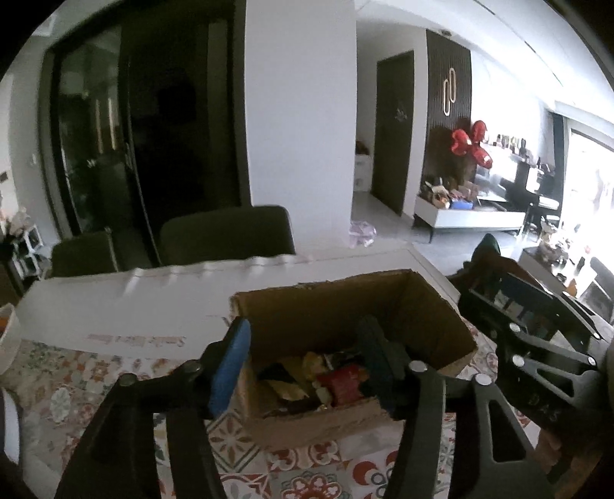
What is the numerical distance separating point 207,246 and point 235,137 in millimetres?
772

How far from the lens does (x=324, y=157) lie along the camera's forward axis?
121.1cm

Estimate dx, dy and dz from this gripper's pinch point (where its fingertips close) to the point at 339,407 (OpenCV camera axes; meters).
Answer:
(0.026, 0.072, 0.017)

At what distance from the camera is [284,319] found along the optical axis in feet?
0.919

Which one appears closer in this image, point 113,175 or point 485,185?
point 113,175

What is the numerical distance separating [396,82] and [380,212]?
1.745 metres

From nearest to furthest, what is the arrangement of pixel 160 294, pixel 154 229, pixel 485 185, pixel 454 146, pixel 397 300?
1. pixel 397 300
2. pixel 160 294
3. pixel 154 229
4. pixel 454 146
5. pixel 485 185

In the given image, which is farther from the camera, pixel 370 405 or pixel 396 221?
pixel 396 221

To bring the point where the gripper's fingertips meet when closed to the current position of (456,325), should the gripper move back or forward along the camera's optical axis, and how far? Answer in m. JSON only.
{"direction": "forward", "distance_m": 0.082}

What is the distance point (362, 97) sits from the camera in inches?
118.33

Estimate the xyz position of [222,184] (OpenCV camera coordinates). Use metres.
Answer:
(-0.494, -0.462, 1.320)

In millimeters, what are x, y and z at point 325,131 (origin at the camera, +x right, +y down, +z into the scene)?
(112, -695, 1129)

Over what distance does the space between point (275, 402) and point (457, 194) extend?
251.9 centimetres

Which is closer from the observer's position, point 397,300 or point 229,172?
point 397,300

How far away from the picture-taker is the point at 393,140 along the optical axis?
258.0 cm

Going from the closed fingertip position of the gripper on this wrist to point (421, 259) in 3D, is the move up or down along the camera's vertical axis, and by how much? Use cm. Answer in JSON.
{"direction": "up", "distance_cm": 4.0}

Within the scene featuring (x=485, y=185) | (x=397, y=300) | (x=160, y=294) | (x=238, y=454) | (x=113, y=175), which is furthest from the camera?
(x=485, y=185)

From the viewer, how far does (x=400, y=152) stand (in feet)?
8.141

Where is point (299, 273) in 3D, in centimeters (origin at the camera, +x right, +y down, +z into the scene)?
(-1.1, 2.9, 54.1)

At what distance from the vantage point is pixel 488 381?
0.062m

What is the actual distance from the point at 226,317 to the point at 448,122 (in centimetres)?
267.3

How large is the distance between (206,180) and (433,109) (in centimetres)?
220.7

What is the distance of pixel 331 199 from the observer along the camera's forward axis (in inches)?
53.61

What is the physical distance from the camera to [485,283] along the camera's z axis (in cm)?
54.5

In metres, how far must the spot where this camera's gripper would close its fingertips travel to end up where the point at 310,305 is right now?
0.148

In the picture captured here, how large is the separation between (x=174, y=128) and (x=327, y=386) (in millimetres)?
1475

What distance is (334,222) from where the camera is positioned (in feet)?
4.747
